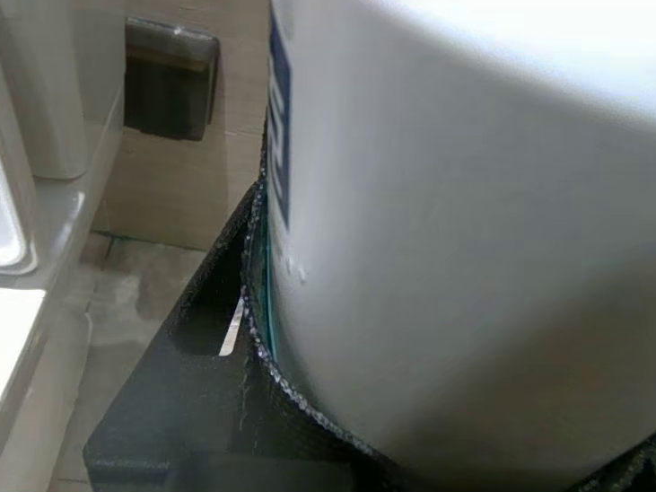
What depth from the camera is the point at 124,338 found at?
888 mm

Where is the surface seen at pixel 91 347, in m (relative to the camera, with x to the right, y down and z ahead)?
(-0.346, 0.148, 0.870)

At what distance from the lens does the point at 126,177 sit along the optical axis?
78.5 centimetres

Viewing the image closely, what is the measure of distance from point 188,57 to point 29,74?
10.25 inches

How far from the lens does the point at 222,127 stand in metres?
0.715

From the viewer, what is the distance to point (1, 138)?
0.337 meters

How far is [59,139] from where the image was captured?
434 mm

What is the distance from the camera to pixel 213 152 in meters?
0.749

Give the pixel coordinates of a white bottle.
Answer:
(549, 192)

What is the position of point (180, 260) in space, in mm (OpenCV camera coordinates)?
(-242, 23, 968)

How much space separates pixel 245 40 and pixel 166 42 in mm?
81

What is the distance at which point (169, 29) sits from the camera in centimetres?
59.7

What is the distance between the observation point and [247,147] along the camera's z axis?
741 mm

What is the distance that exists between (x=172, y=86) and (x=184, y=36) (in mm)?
55

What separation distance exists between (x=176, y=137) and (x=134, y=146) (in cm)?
9.2
